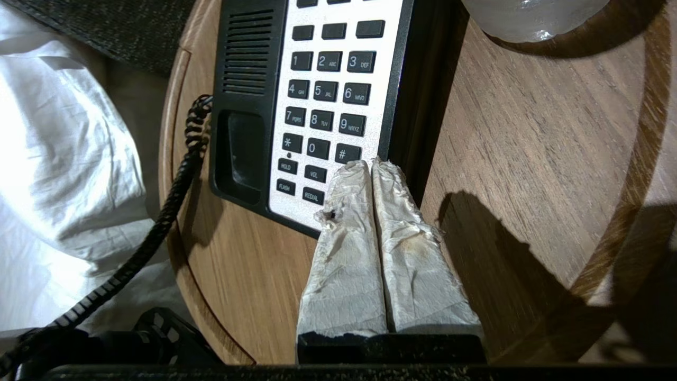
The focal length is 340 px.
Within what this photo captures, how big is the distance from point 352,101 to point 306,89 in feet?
0.104

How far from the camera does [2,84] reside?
0.404m

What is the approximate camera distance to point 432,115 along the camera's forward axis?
0.597ft

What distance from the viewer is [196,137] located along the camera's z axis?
302 millimetres

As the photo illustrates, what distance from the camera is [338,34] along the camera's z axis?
166 millimetres

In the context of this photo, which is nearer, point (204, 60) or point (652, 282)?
point (652, 282)

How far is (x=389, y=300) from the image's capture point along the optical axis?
77 millimetres

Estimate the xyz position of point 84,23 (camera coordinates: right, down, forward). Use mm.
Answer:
(-305, -203, 399)

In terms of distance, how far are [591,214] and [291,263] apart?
17.7 cm

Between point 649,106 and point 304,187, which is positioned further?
point 304,187

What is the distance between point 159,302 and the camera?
24.61 inches

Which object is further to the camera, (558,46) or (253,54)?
(253,54)

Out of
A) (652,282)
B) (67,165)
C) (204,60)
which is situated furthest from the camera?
(67,165)

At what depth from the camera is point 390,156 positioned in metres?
0.158

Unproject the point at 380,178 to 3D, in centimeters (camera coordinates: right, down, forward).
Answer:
(1.3, -0.5, 10.7)

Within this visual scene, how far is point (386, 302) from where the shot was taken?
78mm

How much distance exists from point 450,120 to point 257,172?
125 millimetres

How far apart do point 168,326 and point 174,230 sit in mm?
291

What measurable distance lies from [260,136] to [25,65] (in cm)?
40.2

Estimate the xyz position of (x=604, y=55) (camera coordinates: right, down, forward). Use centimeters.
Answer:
(10.5, -5.5, 13.3)

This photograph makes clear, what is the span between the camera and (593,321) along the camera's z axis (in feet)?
0.437

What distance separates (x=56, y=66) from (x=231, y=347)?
0.393m

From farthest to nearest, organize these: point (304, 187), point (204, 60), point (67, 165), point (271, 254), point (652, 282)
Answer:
1. point (67, 165)
2. point (204, 60)
3. point (271, 254)
4. point (304, 187)
5. point (652, 282)
